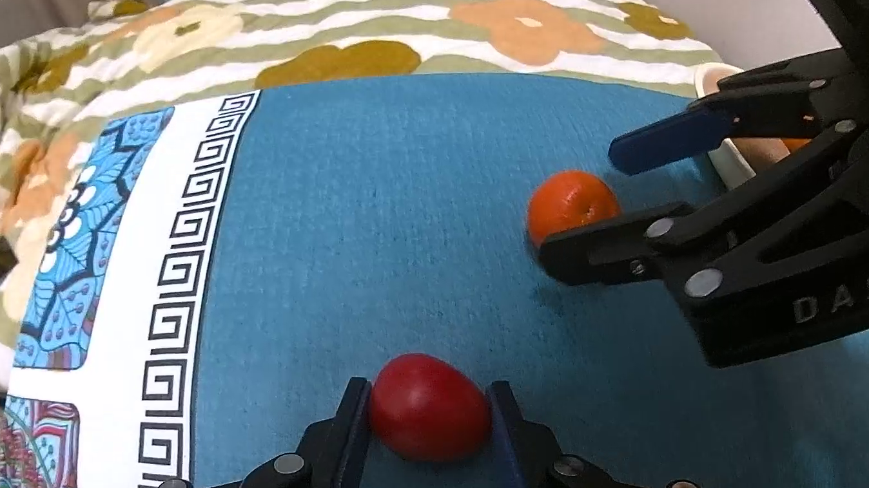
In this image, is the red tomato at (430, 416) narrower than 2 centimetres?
No.
